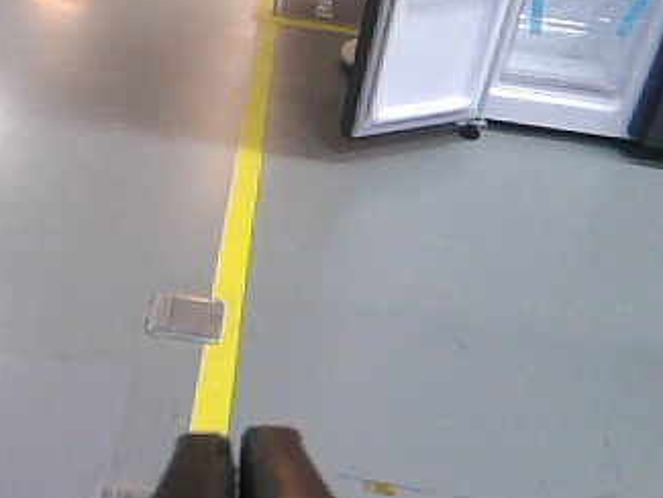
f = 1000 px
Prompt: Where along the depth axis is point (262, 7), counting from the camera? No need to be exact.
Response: 299 centimeters

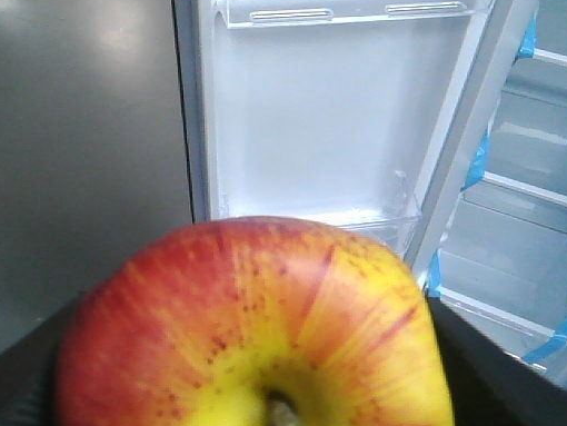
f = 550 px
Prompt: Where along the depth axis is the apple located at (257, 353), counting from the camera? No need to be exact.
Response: 9 centimeters

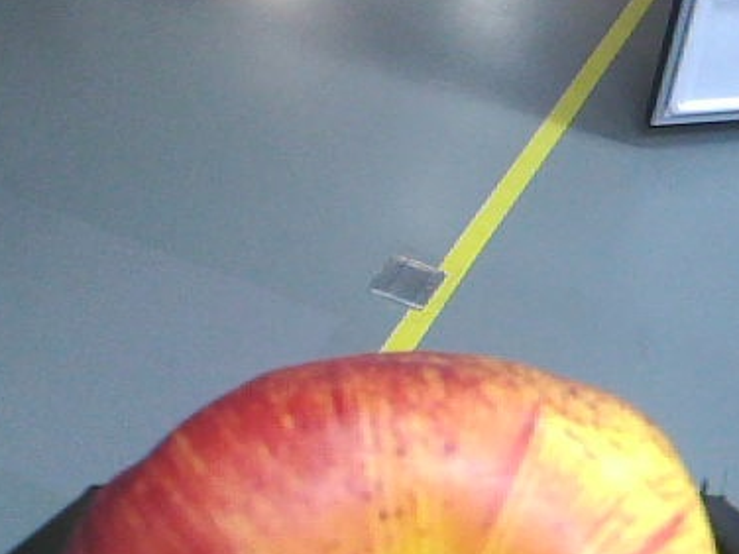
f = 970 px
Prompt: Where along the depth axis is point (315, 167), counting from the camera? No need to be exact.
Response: 215 centimeters

